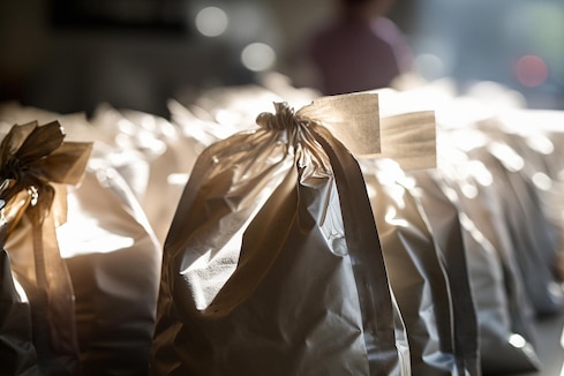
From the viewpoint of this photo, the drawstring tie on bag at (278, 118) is 1.46 metres away.
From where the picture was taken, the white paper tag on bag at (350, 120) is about 1.44 metres away.
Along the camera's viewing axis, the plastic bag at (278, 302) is 1.37 metres out.
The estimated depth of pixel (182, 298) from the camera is 1.39 metres.
